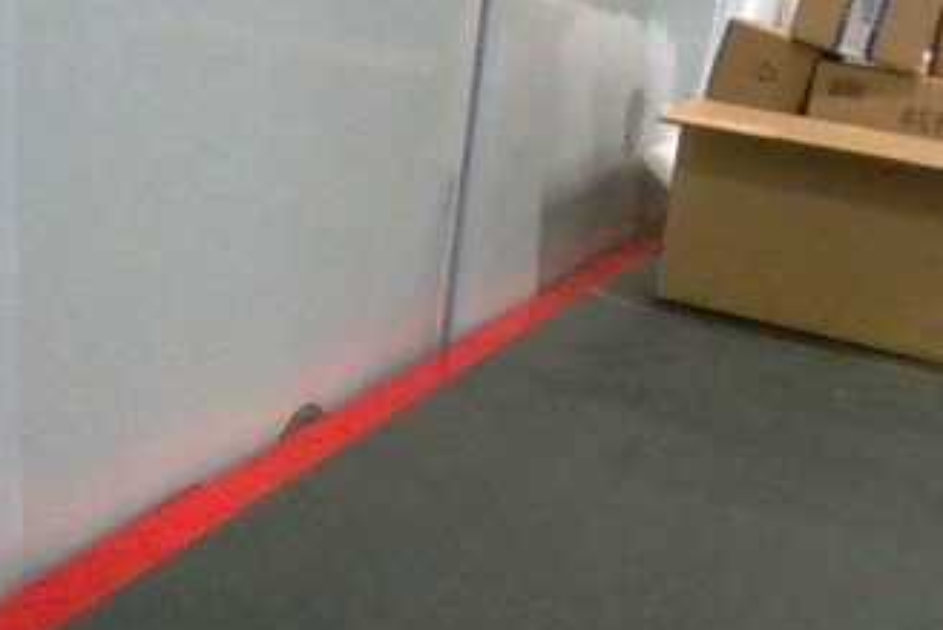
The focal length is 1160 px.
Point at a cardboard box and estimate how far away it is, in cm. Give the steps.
Location: (858, 15)
Edge pixels: (800, 0), (935, 30)
Apparent size = √((935 - 800)² + (30 - 0)²) = 138 px
Physical size ≈ 15.4 cm
Depth = focal length × physical size / apparent size = 1160 × 15.4 / 138 = 129.4 cm
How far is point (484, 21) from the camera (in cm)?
109.7
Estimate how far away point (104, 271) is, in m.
0.67
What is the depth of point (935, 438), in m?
1.10
